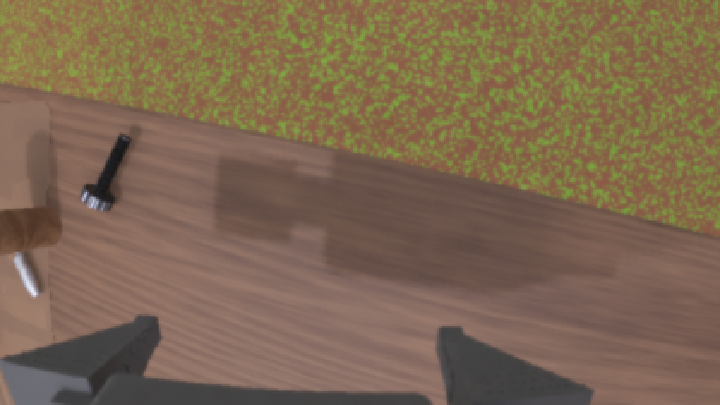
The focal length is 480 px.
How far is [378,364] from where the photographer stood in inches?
8.56

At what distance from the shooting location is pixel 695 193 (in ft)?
3.043

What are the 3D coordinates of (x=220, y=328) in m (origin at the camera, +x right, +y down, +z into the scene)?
(-0.070, 0.064, 0.231)

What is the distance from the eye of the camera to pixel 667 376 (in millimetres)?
193

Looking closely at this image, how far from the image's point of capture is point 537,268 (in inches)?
7.96

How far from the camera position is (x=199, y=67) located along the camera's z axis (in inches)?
43.96

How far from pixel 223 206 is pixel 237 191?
0.035 ft

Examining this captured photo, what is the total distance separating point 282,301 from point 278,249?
2.5 cm

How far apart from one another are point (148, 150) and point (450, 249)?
158mm

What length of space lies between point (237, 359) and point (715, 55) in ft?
3.935

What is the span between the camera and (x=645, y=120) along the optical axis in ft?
3.086

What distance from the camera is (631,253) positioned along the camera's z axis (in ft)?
0.636

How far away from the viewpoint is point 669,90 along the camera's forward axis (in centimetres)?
92.4

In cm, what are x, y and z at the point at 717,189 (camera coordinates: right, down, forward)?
(83.6, -2.1, 91.5)
